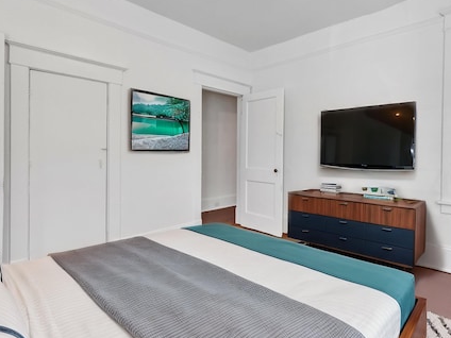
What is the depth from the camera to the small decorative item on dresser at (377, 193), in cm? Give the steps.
Edge pixels: (362, 191), (395, 194)
Physical size across the line of sight ≈ 36.0 cm
Size in the image = √((395 − 362)² + (194 − 191)²) = 33 px
Focal length ≈ 290 px
Distance = focal length × physical size ÷ size in the image = 290 × 36.0 ÷ 33 = 316.4 cm
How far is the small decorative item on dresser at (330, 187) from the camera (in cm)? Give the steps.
Edge pixels: (320, 186), (341, 188)
Physical size across the line of sight ≈ 26.6 cm
Size in the image = √((341 − 320)² + (188 − 186)²) = 21 px
Distance = focal length × physical size ÷ size in the image = 290 × 26.6 ÷ 21 = 367.3 cm
